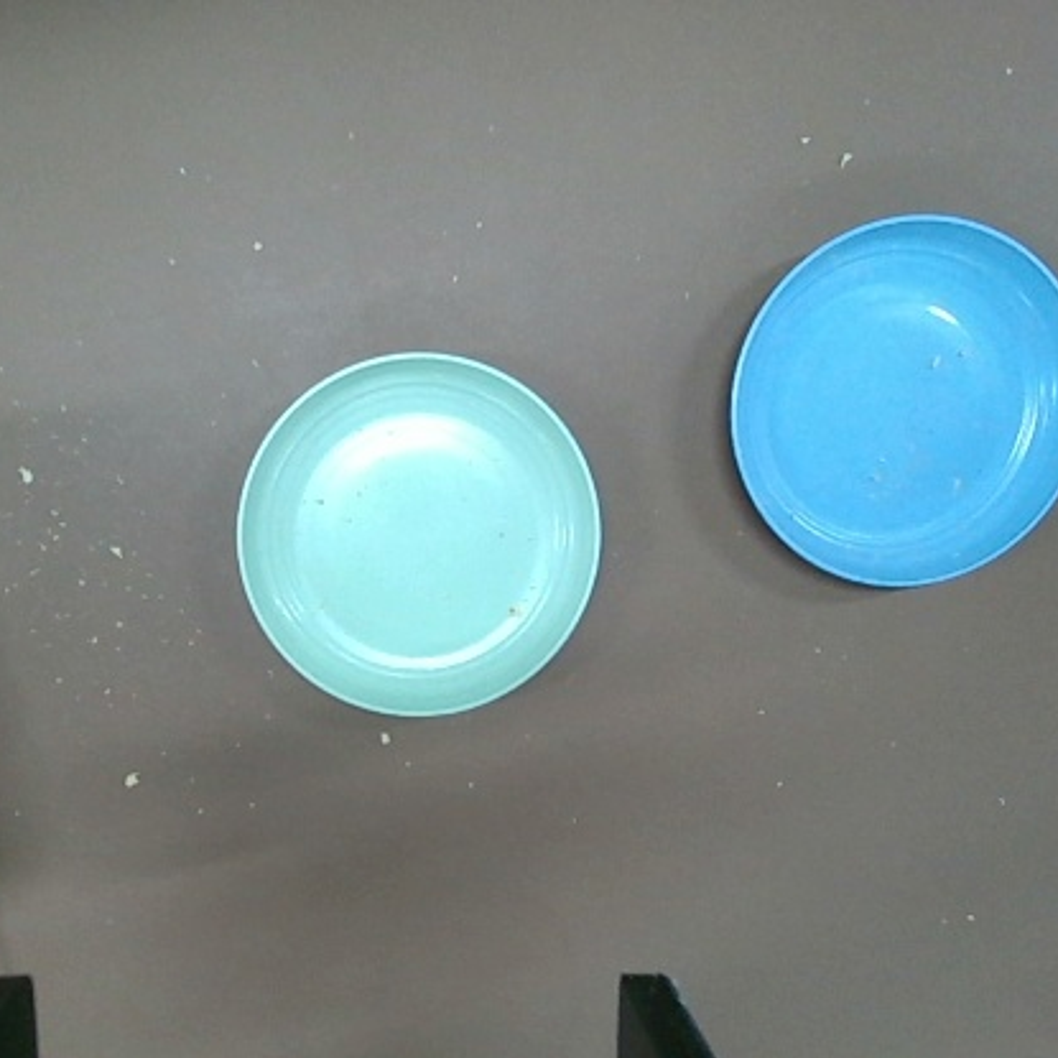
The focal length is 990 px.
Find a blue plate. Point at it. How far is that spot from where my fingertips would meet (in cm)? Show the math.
Where the fingertips would meet: at (331, 996), depth ≈ 16.4 cm
Blue plate: at (913, 376), depth ≈ 54.3 cm
Ahead = object depth − fingertip depth = 54.3 − 16.4 = 37.9 cm
Right of the fingertips ≈ 29.9 cm
Down from the fingertips ≈ -19.9 cm
Total distance = √(ahead² + right² + down²) = √(37.9² + 29.9² + (-19.9)²) = 52.2 cm
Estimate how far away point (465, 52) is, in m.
0.521
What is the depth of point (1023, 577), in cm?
56.3
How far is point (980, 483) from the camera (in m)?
0.551
